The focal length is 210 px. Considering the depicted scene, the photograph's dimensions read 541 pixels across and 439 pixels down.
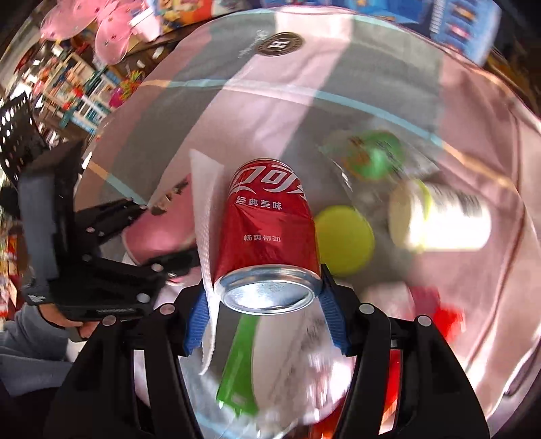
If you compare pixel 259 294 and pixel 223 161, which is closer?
pixel 259 294

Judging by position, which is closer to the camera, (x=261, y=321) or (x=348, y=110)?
(x=261, y=321)

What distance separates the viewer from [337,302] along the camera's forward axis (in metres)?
0.082

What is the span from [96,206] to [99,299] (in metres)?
0.122

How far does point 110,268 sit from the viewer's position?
113mm

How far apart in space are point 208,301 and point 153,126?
31.0 cm

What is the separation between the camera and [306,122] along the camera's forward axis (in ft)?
0.672

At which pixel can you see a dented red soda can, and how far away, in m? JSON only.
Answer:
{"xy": [271, 233], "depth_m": 0.098}

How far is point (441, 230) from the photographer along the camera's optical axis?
0.364ft

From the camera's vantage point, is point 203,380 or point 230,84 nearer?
point 203,380

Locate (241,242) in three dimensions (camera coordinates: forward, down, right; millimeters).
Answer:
(96, 12, -12)

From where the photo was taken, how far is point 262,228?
0.099 meters

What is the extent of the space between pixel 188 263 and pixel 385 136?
0.178 m

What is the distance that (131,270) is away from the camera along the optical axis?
0.393 feet

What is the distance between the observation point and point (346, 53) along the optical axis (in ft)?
0.714

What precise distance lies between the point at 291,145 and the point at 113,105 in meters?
1.098

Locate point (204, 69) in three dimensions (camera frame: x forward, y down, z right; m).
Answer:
(0.287, -0.264, -0.111)

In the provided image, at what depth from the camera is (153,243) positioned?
0.142 metres
